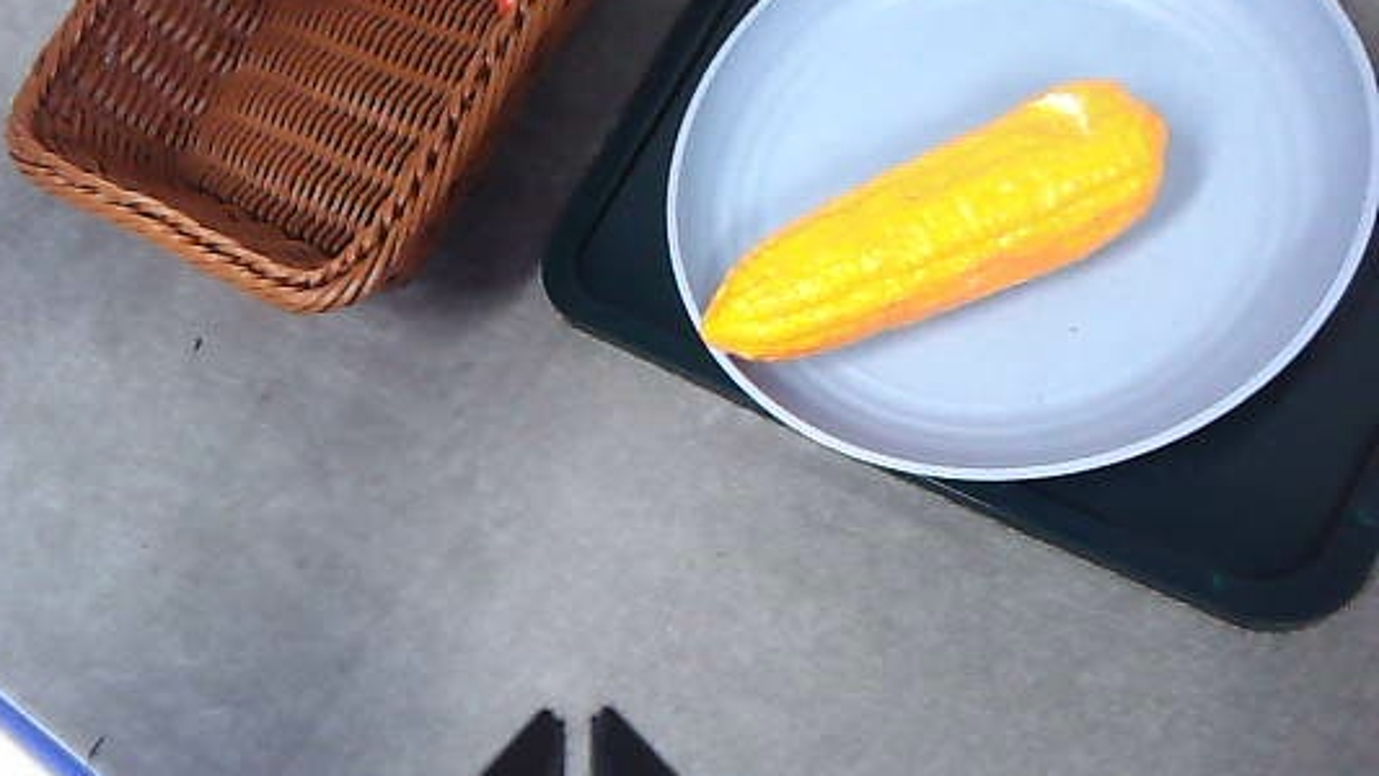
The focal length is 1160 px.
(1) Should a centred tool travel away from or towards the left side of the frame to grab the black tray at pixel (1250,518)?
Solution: away from
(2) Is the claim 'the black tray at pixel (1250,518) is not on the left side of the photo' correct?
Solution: yes
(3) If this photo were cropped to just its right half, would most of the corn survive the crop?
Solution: yes
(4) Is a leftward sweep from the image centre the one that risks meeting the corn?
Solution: no
